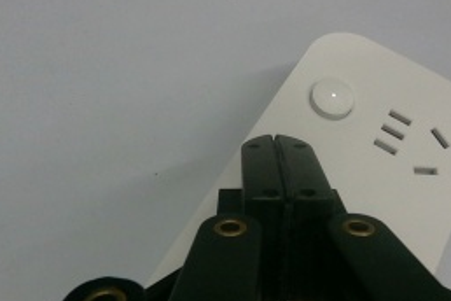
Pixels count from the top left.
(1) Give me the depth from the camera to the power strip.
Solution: 12.5cm
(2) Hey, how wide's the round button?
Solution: 1.5cm
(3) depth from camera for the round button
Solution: 12.5cm
